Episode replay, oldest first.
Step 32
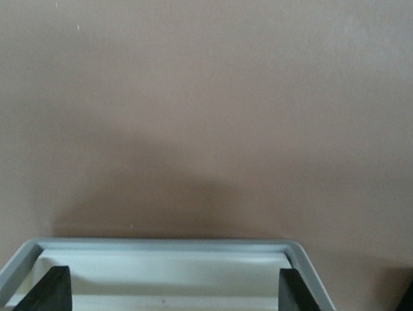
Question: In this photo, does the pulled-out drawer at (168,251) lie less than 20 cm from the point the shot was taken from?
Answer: no

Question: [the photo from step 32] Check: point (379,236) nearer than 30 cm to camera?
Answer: no

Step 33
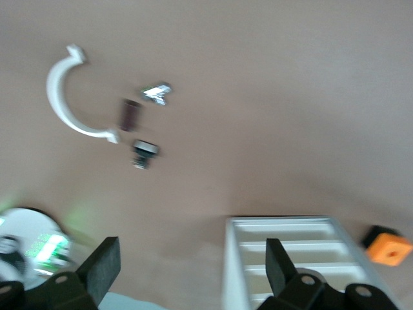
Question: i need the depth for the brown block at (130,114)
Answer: approximately 51.6 cm

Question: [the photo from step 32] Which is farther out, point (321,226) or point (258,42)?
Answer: point (321,226)

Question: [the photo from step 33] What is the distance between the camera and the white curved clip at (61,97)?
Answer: approximately 51.8 cm

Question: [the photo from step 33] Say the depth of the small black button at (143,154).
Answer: approximately 54.8 cm

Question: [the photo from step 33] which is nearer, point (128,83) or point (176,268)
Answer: point (128,83)

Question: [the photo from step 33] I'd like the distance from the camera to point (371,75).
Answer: approximately 51.0 cm

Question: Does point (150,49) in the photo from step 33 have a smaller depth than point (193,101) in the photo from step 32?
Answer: no

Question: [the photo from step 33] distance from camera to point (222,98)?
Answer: approximately 52.6 cm

